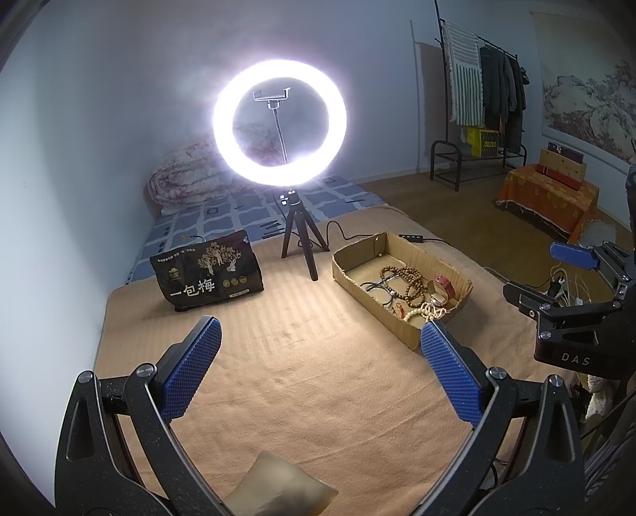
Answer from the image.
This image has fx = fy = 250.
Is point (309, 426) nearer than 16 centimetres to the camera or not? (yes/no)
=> No.
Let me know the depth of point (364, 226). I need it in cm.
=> Approximately 73.5 centimetres.
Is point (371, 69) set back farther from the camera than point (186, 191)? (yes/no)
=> Yes.
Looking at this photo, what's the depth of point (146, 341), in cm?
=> Approximately 42.1 centimetres.
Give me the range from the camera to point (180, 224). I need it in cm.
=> Approximately 97.5 centimetres.
